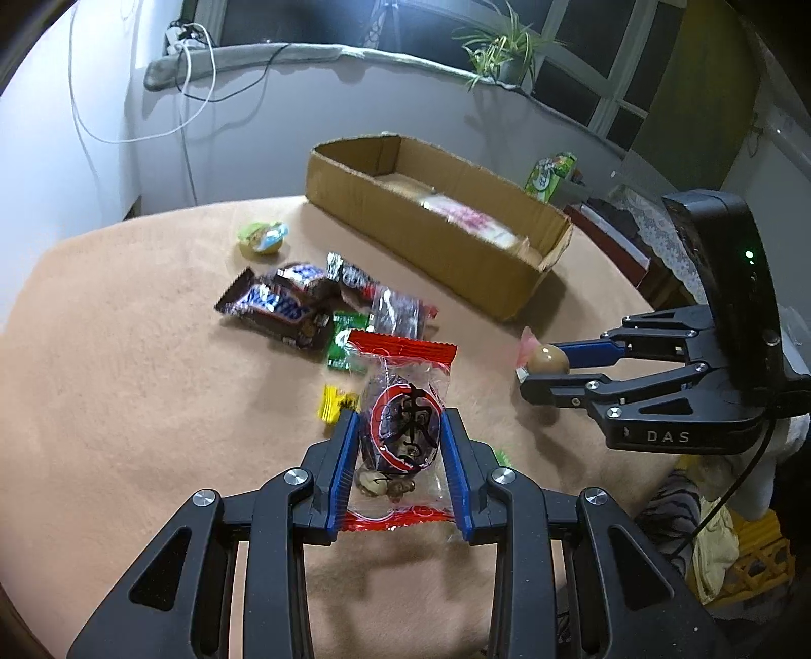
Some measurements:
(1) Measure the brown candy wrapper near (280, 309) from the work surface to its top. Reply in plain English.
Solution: In this pose, the height of the brown candy wrapper near (280, 309) is 3.8 centimeters.
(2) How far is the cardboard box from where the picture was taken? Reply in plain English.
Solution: The distance from the camera to the cardboard box is 23.5 centimeters.
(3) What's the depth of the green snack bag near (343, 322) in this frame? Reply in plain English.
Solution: The camera is separated from the green snack bag near (343, 322) by 20.8 centimeters.
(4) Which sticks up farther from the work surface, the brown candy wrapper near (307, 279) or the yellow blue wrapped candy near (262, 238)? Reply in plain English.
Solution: Of the brown candy wrapper near (307, 279) and the yellow blue wrapped candy near (262, 238), the brown candy wrapper is taller.
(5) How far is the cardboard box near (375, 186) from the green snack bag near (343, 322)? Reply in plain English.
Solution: In the real scene, the cardboard box near (375, 186) and the green snack bag near (343, 322) are separated by 11.9 centimeters, point to point.
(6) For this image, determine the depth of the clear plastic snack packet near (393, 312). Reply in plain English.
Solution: The depth of the clear plastic snack packet near (393, 312) is 18.4 centimeters.
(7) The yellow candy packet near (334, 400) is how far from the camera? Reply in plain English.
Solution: The estimated depth of the yellow candy packet near (334, 400) from the camera is 16.1 centimeters.
